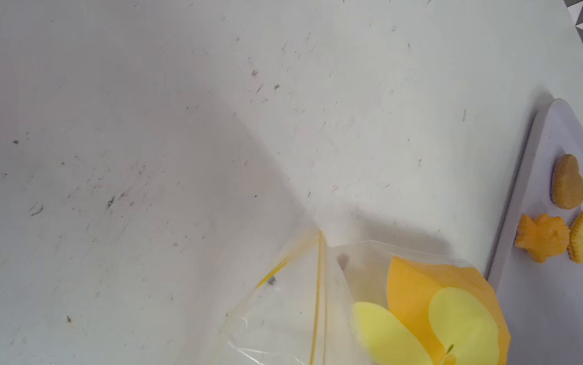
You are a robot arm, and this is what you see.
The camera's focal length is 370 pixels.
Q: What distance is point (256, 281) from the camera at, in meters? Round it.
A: I'd say 0.20 meters.
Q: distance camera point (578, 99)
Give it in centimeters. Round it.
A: It's about 49 centimeters away.
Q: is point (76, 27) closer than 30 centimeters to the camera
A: yes
